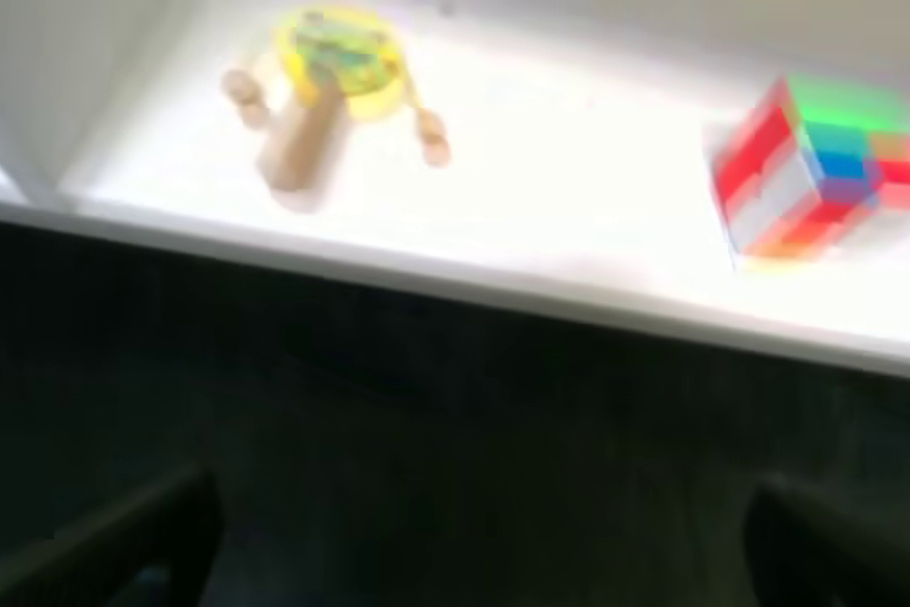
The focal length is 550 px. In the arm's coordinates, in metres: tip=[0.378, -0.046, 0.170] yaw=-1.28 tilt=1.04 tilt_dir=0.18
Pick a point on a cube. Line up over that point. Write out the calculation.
Cube: pixel (826, 164)
Going straight down, the gripper lands at: (415, 567)
Error right in the image ≈ 0.124 m
Error up in the image ≈ 0.122 m
Image right, in the arm's axes = (cos(yaw), sin(yaw)) = (cos(-1.28), sin(-1.28)) = (0.287, -0.958)
Image up, in the arm's axes = (-sin(yaw), cos(yaw)) = (0.958, 0.287)
Move = error right · image right + error up · image up = 0.124 · (0.287, -0.958) + 0.122 · (0.958, 0.287) = (0.152, -0.084) m
New position = tip + move = (0.378, -0.046) + (0.152, -0.084) = (0.530, -0.130) m
Length of the move = √(0.152² + (-0.084)²) = 0.174 m
Lined up before moving (within 0.02 m)? 0.174 ≥ 0.02, so no
